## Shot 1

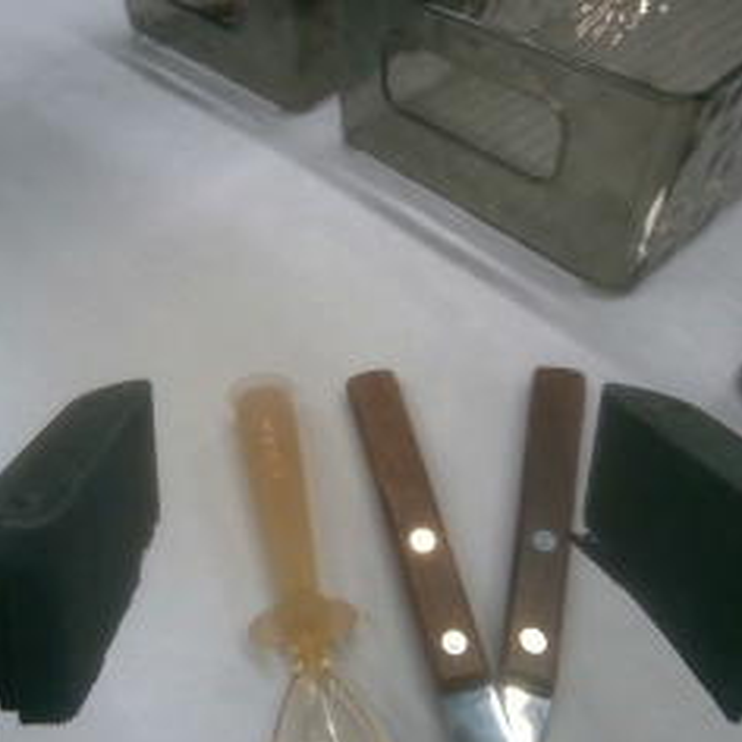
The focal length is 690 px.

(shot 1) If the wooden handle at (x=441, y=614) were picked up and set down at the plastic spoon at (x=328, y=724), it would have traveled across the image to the left.
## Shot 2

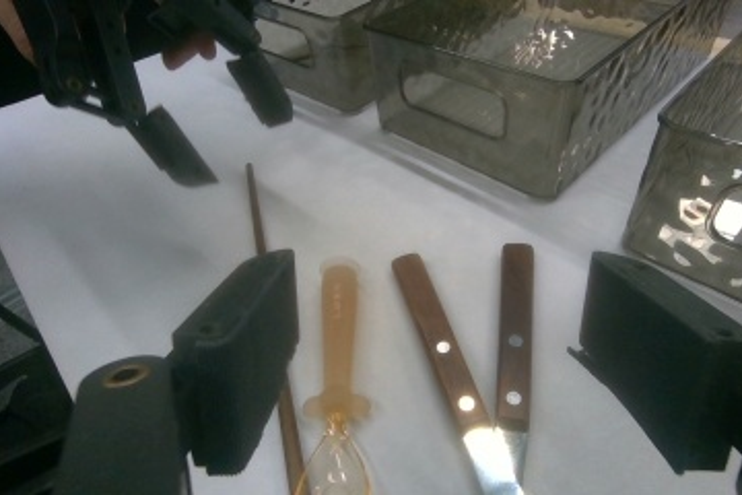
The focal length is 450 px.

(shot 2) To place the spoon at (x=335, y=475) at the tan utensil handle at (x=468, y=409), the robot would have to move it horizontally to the right in the image.
